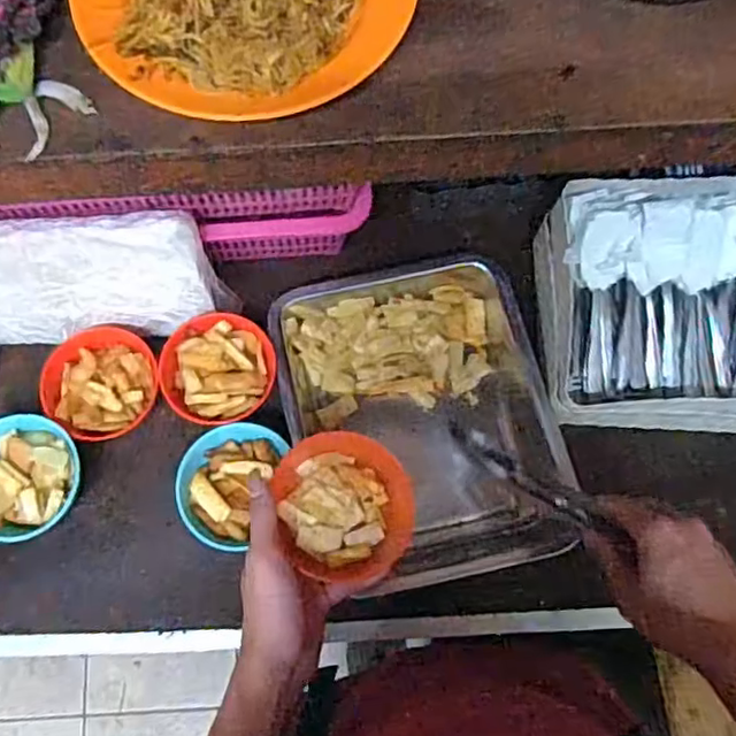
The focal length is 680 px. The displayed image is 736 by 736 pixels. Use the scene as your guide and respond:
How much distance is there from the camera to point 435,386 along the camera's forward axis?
0.688 meters

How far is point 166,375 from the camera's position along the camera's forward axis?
0.640m

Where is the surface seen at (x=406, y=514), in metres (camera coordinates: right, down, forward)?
(0.030, 0.121, 0.568)

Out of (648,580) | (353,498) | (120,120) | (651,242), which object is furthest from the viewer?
(651,242)

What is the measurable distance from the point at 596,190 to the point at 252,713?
531mm

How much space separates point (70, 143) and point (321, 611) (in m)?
0.385

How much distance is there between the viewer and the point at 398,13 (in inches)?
16.62

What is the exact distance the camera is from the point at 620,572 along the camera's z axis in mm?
491

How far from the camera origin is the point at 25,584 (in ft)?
2.020

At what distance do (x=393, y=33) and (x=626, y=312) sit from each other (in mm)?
360

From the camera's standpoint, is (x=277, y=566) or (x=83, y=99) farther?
(x=277, y=566)

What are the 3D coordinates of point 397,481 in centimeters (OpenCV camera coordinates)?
(2.2, 9.4, 56.8)

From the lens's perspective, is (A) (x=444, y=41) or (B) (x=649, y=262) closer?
(A) (x=444, y=41)

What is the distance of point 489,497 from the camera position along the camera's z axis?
678 mm

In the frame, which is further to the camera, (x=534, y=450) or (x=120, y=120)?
(x=534, y=450)

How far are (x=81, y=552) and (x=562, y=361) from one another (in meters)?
0.489

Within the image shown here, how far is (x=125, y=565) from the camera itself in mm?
630

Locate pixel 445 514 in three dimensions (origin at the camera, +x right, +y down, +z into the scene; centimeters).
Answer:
(7.3, 14.3, 67.5)

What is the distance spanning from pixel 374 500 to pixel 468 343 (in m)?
0.211

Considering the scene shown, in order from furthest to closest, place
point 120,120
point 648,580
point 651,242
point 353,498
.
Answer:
point 651,242, point 353,498, point 648,580, point 120,120

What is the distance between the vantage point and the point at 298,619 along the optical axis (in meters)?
0.492

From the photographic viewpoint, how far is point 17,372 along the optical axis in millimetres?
678

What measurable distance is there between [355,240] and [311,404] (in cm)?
19.4
